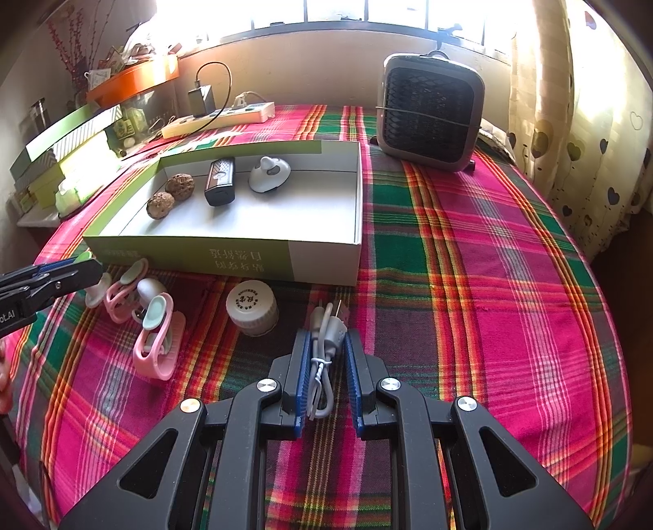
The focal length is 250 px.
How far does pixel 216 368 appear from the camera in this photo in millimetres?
121

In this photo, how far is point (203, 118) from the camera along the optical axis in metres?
0.391

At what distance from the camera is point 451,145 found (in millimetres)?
219

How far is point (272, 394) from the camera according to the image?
2.96 inches

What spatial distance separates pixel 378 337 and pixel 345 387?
0.033 metres

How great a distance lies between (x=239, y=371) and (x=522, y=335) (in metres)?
0.177

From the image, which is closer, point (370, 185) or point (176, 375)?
point (176, 375)

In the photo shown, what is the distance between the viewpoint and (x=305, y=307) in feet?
0.480

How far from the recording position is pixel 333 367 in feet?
0.398

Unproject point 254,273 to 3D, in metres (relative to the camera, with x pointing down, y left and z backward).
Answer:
(0.000, 0.044, -0.154)

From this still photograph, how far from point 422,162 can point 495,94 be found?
1.452 feet

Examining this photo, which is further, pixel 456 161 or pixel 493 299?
pixel 456 161

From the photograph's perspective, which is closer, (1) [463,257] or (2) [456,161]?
(1) [463,257]

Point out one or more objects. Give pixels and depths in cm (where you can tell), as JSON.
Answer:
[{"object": "box", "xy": [229, 255], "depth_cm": 14.2}, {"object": "white jar lid", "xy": [252, 308], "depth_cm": 12.5}, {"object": "curtain", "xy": [580, 122]}, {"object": "grey fan heater", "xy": [431, 110], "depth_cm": 20.4}]

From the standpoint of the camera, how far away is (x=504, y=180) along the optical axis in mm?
260

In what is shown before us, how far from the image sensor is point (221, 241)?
0.133 m

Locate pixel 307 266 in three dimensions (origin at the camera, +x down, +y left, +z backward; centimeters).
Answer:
(-0.4, 0.9, -14.2)

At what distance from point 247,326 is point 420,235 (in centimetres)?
14.0
